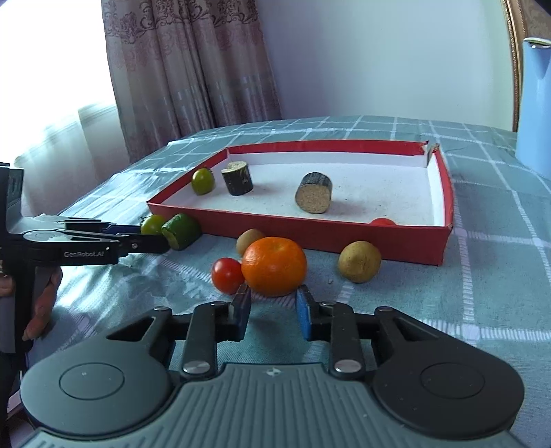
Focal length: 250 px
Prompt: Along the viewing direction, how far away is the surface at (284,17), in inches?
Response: around 39.5 inches

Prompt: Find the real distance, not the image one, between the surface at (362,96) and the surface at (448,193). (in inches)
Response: around 41.9 inches

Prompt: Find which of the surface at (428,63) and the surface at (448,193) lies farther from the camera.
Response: the surface at (428,63)

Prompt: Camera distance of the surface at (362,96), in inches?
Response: around 40.7 inches

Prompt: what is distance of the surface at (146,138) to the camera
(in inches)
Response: around 38.4 inches

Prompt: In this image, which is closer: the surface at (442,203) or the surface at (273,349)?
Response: the surface at (273,349)

